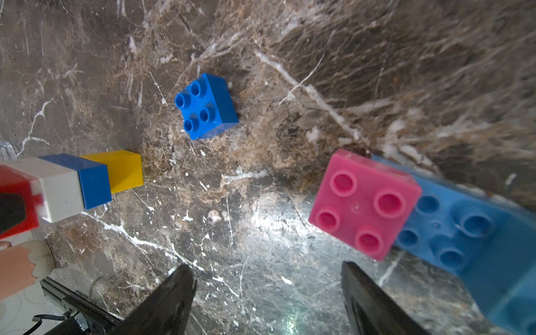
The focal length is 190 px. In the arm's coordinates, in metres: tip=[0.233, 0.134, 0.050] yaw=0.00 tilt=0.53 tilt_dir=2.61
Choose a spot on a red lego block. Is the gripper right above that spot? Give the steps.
Red lego block: pixel (367, 197)
Spot straight below the gripper: (296, 231)
Error right in the image ≈ 0.040 m
Error up in the image ≈ 0.045 m
Image right, in the arm's axes = (cos(yaw), sin(yaw)) = (cos(0.00), sin(0.00)) = (1.000, 0.000)
Image up, in the arm's axes = (-sin(yaw), cos(yaw)) = (0.000, 1.000)
Move = error right × image right + error up × image up = 0.040 × (1.000, 0.000) + 0.045 × (0.000, 1.000) = (0.040, 0.045) m
New position = tip + move = (0.233, 0.134) + (0.040, 0.045) = (0.273, 0.179) m
Distance to move = √(0.040² + 0.045²) = 0.060 m
Lined up (within 0.02 m)? 0.060 ≥ 0.02, so no
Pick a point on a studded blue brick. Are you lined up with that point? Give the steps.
Studded blue brick: pixel (203, 101)
Spot straight below the gripper: (296, 231)
Error right in the image ≈ -0.058 m
Error up in the image ≈ 0.083 m
Image right, in the arm's axes = (cos(yaw), sin(yaw)) = (cos(0.00), sin(0.00)) = (1.000, 0.000)
Image up, in the arm's axes = (-sin(yaw), cos(yaw)) = (0.000, 1.000)
Move = error right × image right + error up × image up = -0.058 × (1.000, 0.000) + 0.083 × (0.000, 1.000) = (-0.058, 0.083) m
New position = tip + move = (0.233, 0.134) + (-0.058, 0.083) = (0.175, 0.217) m
Distance to move = √((-0.058)² + 0.083²) = 0.101 m
Lined up (within 0.02 m)? 0.101 ≥ 0.02, so no
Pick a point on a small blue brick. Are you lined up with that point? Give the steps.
Small blue brick: pixel (92, 170)
Spot straight below the gripper: (296, 231)
Error right in the image ≈ -0.157 m
Error up in the image ≈ 0.035 m
Image right, in the arm's axes = (cos(yaw), sin(yaw)) = (cos(0.00), sin(0.00)) = (1.000, 0.000)
Image up, in the arm's axes = (-sin(yaw), cos(yaw)) = (0.000, 1.000)
Move = error right × image right + error up × image up = -0.157 × (1.000, 0.000) + 0.035 × (0.000, 1.000) = (-0.157, 0.035) m
New position = tip + move = (0.233, 0.134) + (-0.157, 0.035) = (0.076, 0.169) m
Distance to move = √((-0.157)² + 0.035²) = 0.161 m
Lined up (within 0.02 m)? 0.161 ≥ 0.02, so no
